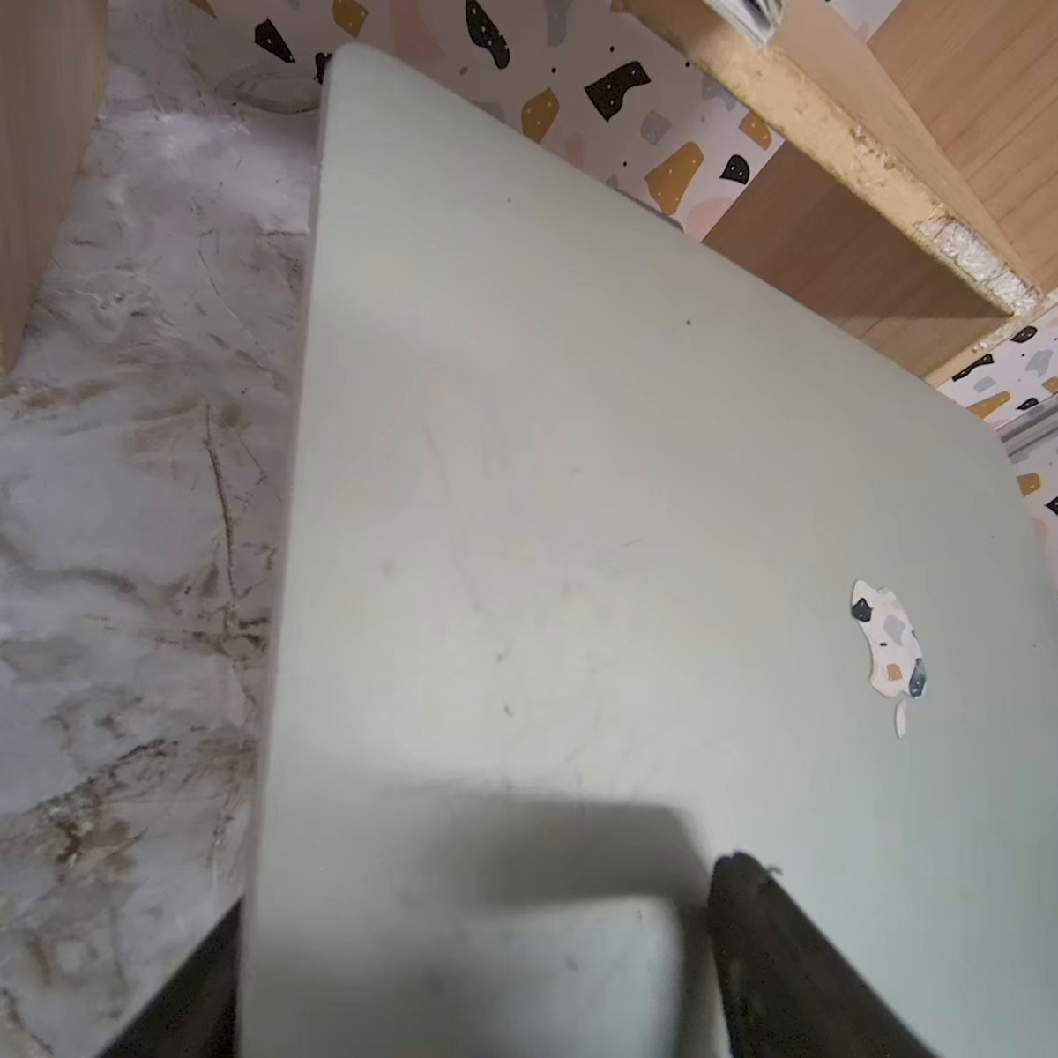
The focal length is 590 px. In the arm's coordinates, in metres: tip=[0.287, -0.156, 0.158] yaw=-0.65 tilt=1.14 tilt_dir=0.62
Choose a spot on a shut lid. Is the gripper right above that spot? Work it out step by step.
Shut lid: pixel (558, 551)
Where the gripper would land: (526, 889)
Offset right in the image ≈ -0.010 m, ignoring height (the point only appears right of the landing spot because of the viewpoint)
Offset up in the image ≈ 0.043 m
Image right, in the arm's axes = (cos(yaw), sin(yaw)) = (cos(-0.65), sin(-0.65)) = (0.796, -0.605)
Image up, in the arm's axes = (-sin(yaw), cos(yaw)) = (0.605, 0.796)
Move = offset right · image right + offset up · image up = -0.010 · (0.796, -0.605) + 0.043 · (0.605, 0.796) = (0.018, 0.040) m
Goal = tip + move = (0.287, -0.156) + (0.018, 0.040) = (0.305, -0.116) m
Distance to move = √(0.018² + 0.040²) = 0.044 m
Lined up (within 0.02 m)? 0.044 ≥ 0.02, so no
